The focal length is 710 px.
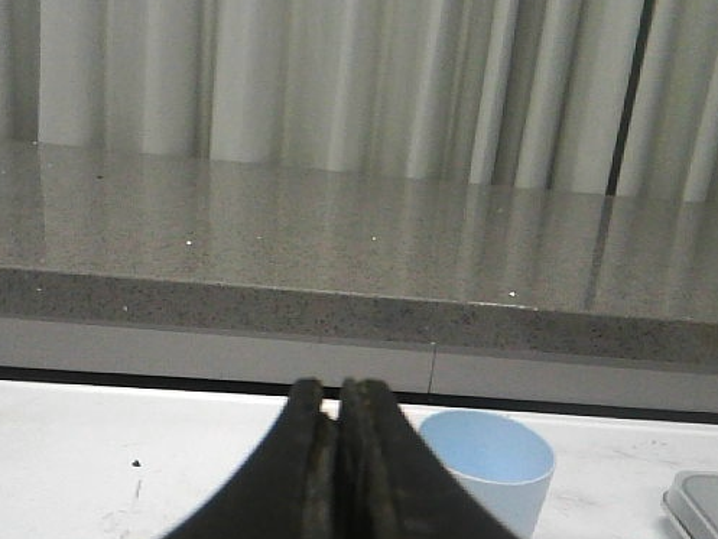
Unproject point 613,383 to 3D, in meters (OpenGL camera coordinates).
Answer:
(0.220, -0.099, -0.621)

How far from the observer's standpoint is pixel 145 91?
111.9 cm

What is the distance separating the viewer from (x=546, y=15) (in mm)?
1034

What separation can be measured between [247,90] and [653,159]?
646 mm

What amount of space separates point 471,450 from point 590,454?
175 millimetres

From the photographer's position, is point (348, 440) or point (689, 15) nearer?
point (348, 440)

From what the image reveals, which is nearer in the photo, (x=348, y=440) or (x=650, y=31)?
(x=348, y=440)

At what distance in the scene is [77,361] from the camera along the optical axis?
1.926ft

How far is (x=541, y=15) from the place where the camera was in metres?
1.041

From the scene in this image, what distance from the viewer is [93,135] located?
44.14 inches

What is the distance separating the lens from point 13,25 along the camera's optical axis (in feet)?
3.528

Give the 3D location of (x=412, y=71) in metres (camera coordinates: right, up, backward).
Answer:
(0.080, 0.297, -1.065)

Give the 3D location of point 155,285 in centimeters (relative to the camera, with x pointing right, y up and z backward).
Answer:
(-16.3, -1.3, -56.5)

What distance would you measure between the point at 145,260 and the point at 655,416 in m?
0.471

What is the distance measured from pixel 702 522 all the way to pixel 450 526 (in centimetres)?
41.5

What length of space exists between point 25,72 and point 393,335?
0.842m

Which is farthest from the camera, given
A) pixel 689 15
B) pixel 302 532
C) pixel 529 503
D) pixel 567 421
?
pixel 689 15

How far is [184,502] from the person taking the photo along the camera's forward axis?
0.448 m

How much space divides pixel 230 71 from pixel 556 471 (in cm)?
80.3

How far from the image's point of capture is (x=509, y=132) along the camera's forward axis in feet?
3.659

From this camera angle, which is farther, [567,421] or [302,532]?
[567,421]

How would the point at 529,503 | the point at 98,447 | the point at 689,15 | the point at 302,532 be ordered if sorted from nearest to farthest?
the point at 302,532, the point at 529,503, the point at 98,447, the point at 689,15

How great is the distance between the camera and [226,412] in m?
0.564
